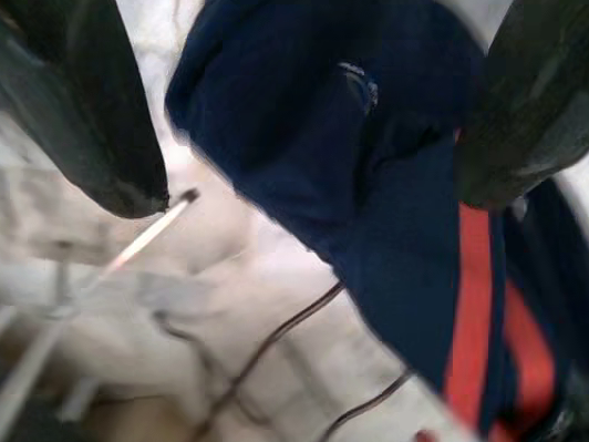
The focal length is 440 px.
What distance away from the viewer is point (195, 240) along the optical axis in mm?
999

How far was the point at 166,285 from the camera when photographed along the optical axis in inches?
43.01

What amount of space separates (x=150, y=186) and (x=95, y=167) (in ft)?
0.053

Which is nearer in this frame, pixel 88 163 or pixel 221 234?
pixel 88 163

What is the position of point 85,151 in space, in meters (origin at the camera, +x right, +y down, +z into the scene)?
(-0.033, -0.011, 0.068)

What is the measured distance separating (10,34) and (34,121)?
0.039 feet

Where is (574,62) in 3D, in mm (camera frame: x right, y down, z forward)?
(40, -23, 66)

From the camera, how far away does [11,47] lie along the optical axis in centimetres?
6.2

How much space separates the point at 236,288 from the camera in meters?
1.062

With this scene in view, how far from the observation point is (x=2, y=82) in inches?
2.44

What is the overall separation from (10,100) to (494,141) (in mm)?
80

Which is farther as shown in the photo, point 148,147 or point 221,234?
point 221,234

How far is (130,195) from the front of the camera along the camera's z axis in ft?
0.277

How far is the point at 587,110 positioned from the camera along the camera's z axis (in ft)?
0.221

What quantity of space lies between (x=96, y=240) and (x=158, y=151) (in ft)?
3.471

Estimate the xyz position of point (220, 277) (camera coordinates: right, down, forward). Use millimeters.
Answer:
(-179, 137, 1050)

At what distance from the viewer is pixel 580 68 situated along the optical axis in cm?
6.6

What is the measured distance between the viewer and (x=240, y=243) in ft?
3.234

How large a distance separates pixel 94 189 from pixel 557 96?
0.078 m
